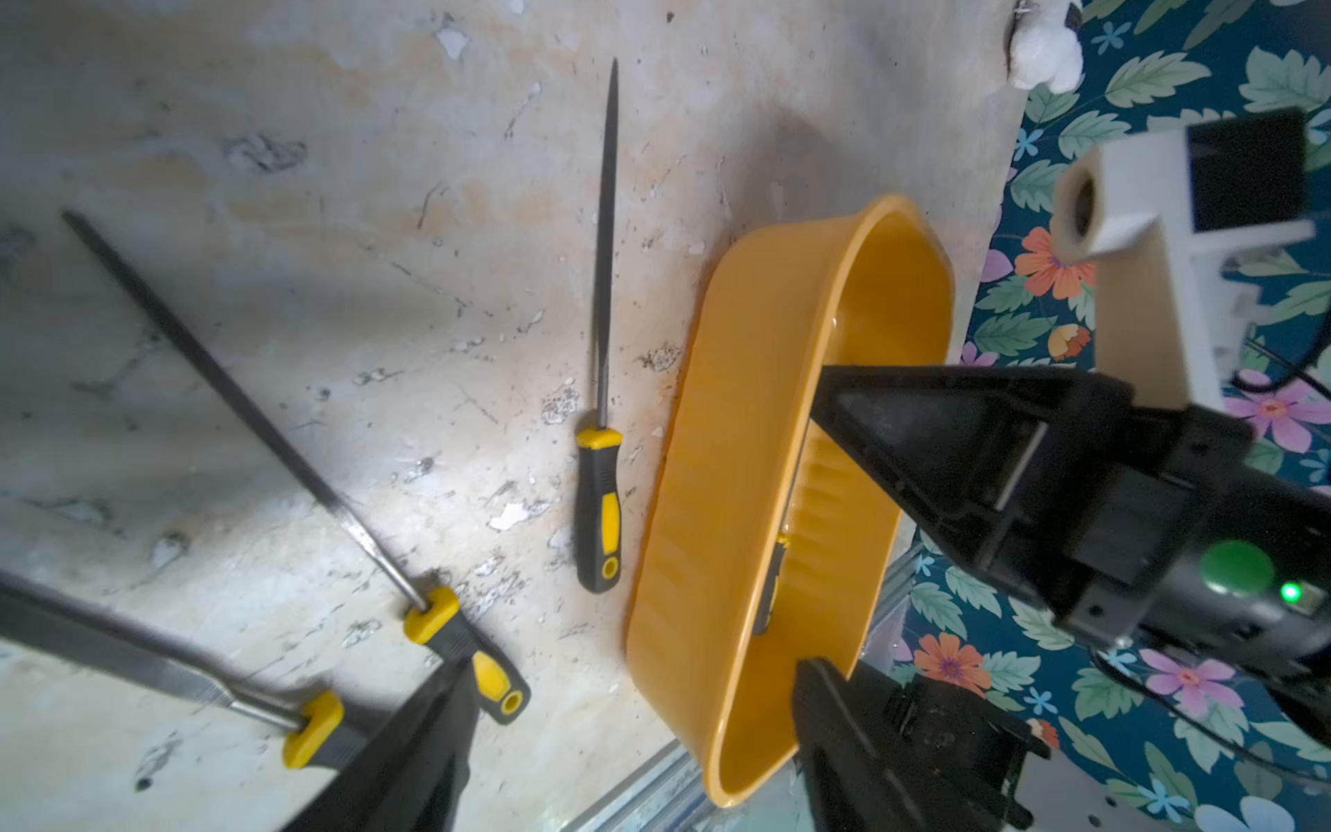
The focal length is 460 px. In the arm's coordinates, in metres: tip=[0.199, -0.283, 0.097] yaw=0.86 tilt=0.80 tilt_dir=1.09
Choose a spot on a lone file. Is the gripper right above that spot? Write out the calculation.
Lone file: at (599, 505)
Where the gripper would land: (460, 526)
Gap right in the image ≈ 0.046 m
Gap up in the image ≈ -0.004 m
Image right, in the arm's axes = (cos(yaw), sin(yaw)) = (cos(0.86), sin(0.86)) = (0.652, 0.758)
Image up, in the arm's axes = (-sin(yaw), cos(yaw)) = (-0.758, 0.652)
Move = gap right · image right + gap up · image up = 0.046 · (0.652, 0.758) + (-0.004) · (-0.758, 0.652) = (0.033, 0.032) m
New position = tip + move = (0.199, -0.283) + (0.033, 0.032) = (0.232, -0.251) m
Distance to move = √(0.033² + 0.032²) = 0.046 m
Lined up (within 0.02 m)? 0.046 ≥ 0.02, so no
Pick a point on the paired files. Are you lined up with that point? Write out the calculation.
Paired files: at (439, 620)
Where the gripper would land: (460, 526)
Gap right in the image ≈ -0.014 m
Gap up in the image ≈ -0.020 m
Image right, in the arm's axes = (cos(yaw), sin(yaw)) = (cos(0.86), sin(0.86)) = (0.652, 0.758)
Image up, in the arm's axes = (-sin(yaw), cos(yaw)) = (-0.758, 0.652)
Move = gap right · image right + gap up · image up = -0.014 · (0.652, 0.758) + (-0.020) · (-0.758, 0.652) = (0.006, -0.024) m
New position = tip + move = (0.199, -0.283) + (0.006, -0.024) = (0.205, -0.307) m
Distance to move = √(0.006² + (-0.024)²) = 0.025 m
Lined up (within 0.02 m)? 0.025 ≥ 0.02, so no
